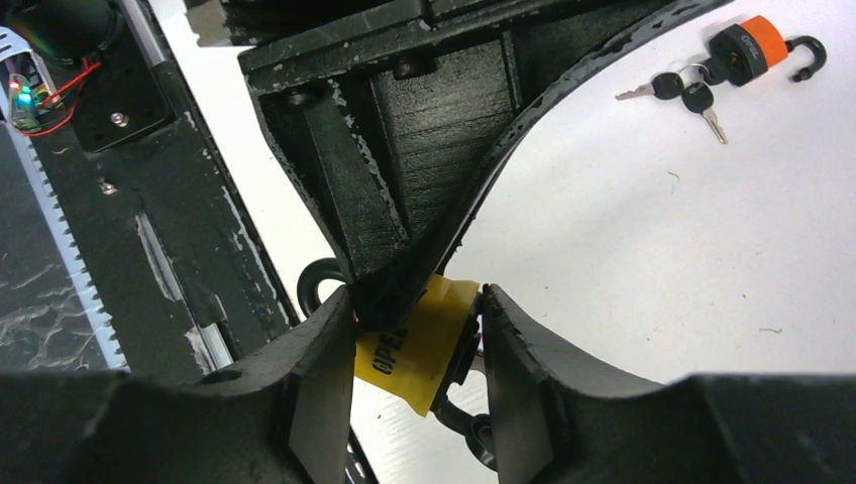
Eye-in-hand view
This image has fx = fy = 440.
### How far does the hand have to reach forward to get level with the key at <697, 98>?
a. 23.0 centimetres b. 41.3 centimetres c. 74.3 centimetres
a

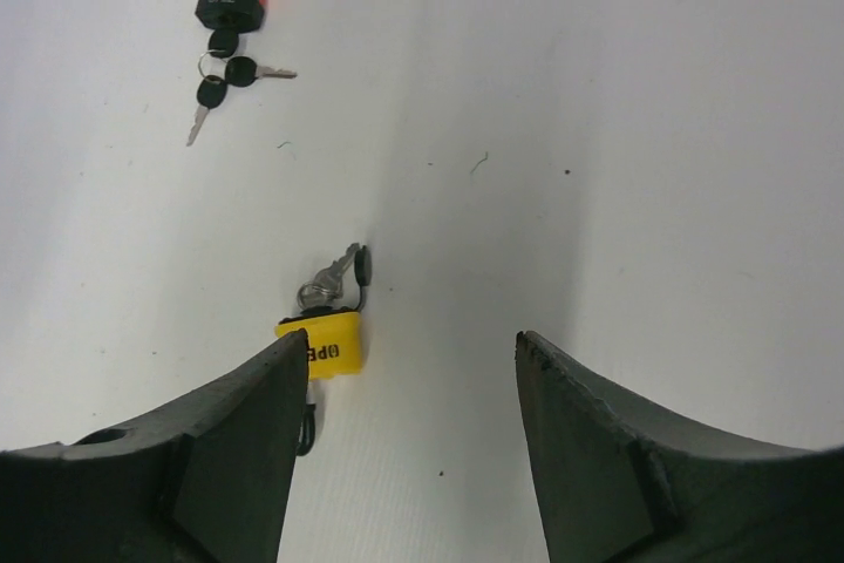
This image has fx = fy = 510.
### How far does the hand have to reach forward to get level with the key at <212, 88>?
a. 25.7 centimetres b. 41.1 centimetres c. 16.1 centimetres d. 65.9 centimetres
a

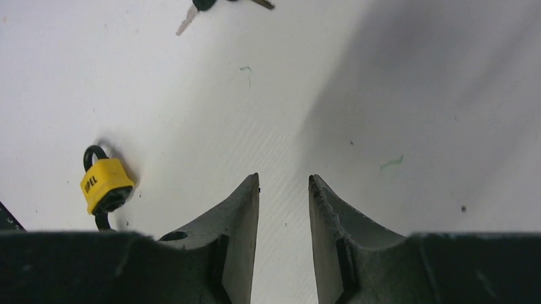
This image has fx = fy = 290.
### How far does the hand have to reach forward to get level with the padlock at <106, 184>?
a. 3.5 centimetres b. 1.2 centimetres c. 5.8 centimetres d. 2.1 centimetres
c

